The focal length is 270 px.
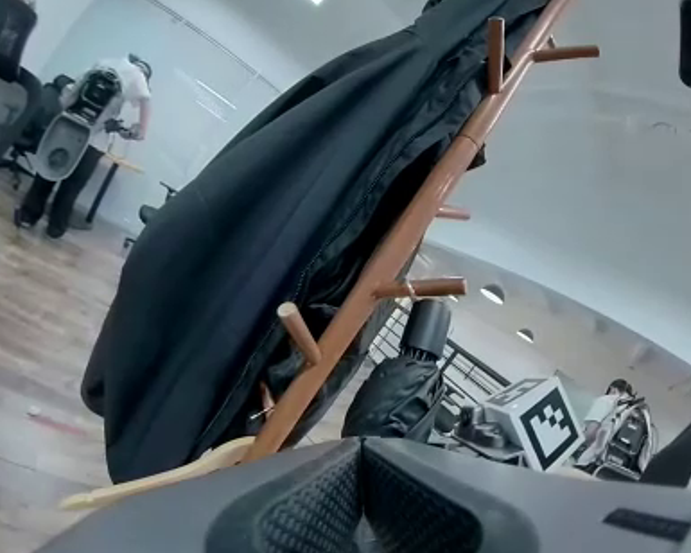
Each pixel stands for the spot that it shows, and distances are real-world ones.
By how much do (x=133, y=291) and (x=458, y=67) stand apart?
0.450 m

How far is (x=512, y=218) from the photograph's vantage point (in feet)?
11.381

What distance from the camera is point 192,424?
0.282m

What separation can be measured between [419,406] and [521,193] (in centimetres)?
406.1

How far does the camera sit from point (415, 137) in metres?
0.285

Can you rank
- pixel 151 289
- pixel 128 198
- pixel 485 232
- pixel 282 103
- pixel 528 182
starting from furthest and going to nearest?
pixel 485 232 > pixel 528 182 > pixel 128 198 > pixel 282 103 > pixel 151 289

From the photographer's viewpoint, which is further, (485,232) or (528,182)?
(485,232)

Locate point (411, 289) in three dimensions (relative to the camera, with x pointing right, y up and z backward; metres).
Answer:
(0.067, -0.013, -0.268)

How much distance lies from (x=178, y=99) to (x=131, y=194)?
125.3cm

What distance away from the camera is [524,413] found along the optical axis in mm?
170

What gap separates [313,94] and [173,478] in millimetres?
502

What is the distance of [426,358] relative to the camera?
22.4 cm

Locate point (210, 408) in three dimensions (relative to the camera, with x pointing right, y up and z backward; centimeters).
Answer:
(-16.8, -15.9, -29.2)

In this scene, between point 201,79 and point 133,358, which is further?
point 201,79

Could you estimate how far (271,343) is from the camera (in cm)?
29.3

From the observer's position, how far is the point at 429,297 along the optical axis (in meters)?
0.259

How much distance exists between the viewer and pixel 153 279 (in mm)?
242

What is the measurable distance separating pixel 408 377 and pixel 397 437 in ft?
0.155

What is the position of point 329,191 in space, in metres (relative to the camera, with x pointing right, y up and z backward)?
(-0.018, 0.093, -0.293)

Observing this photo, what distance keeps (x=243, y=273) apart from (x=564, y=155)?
3.775 m

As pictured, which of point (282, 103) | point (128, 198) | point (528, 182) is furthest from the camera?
point (528, 182)

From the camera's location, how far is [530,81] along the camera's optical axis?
226.9 centimetres

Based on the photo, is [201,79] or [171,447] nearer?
[171,447]
